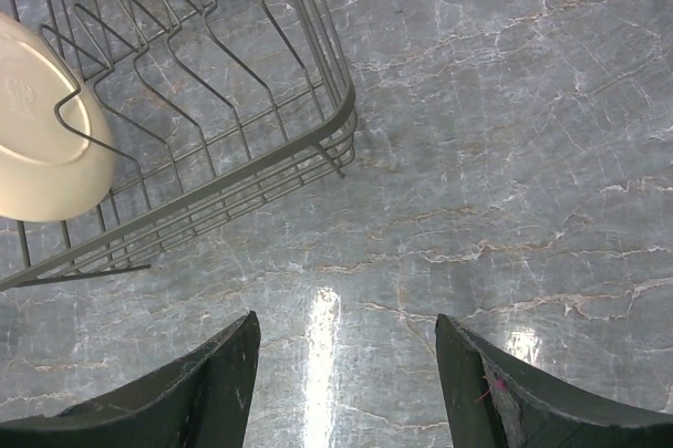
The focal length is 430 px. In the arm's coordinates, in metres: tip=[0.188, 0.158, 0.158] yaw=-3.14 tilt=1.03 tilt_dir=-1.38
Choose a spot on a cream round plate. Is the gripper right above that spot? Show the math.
Cream round plate: at (55, 174)
Where the gripper would land: (413, 325)
Offset right in the image ~ -0.207 m
Offset up in the image ~ 0.095 m
Image right, in the arm's axes = (cos(yaw), sin(yaw)) = (cos(-3.14), sin(-3.14)) = (-1.000, -0.002)
Image up, in the arm's axes = (-sin(yaw), cos(yaw)) = (0.002, -1.000)
Move = offset right * image right + offset up * image up = -0.207 * (-1.000, -0.002) + 0.095 * (0.002, -1.000) = (0.207, -0.095) m
New position = tip + move = (0.188, 0.158) + (0.207, -0.095) = (0.395, 0.063) m
Length of the move = sqrt(0.207**2 + (-0.095)**2) = 0.228 m
Lined up (within 0.02 m)? 0.228 >= 0.02, so no
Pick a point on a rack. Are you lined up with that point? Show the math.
Rack: at (225, 99)
Where the gripper would land: (413, 325)
Offset right in the image ~ -0.146 m
Offset up in the image ~ 0.181 m
Image right, in the arm's axes = (cos(yaw), sin(yaw)) = (cos(-3.14), sin(-3.14)) = (-1.000, -0.002)
Image up, in the arm's axes = (-sin(yaw), cos(yaw)) = (0.002, -1.000)
Move = offset right * image right + offset up * image up = -0.146 * (-1.000, -0.002) + 0.181 * (0.002, -1.000) = (0.146, -0.181) m
New position = tip + move = (0.188, 0.158) + (0.146, -0.181) = (0.334, -0.023) m
Length of the move = sqrt(0.146**2 + (-0.181)**2) = 0.233 m
Lined up (within 0.02 m)? 0.233 >= 0.02, so no
